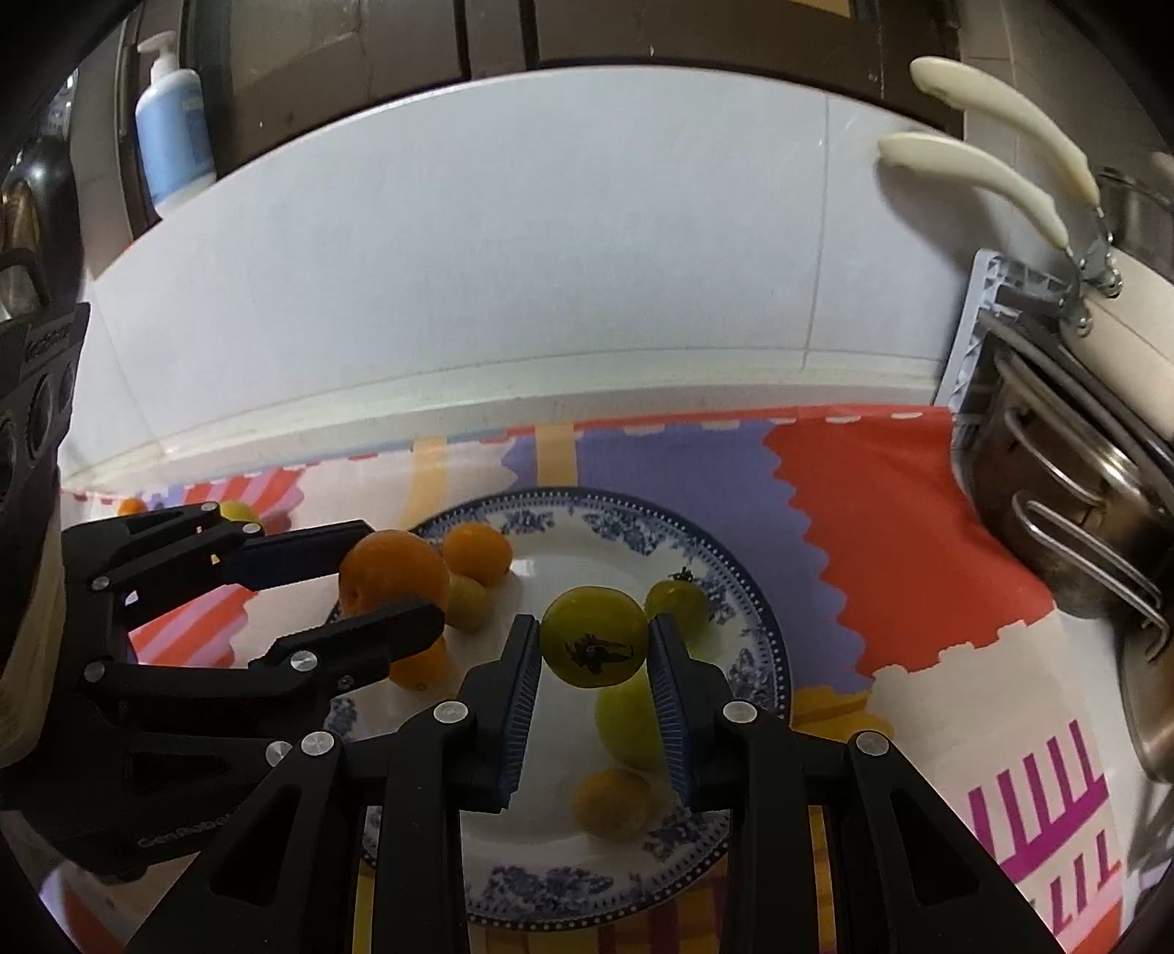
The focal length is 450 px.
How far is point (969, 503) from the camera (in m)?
0.236
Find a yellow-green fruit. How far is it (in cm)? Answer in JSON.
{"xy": [593, 630], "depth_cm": 11.2}
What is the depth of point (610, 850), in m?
0.127
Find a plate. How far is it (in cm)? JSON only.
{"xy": [536, 872], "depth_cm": 12.0}
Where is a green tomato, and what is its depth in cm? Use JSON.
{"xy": [679, 597], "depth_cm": 18.5}
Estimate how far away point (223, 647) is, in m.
0.198
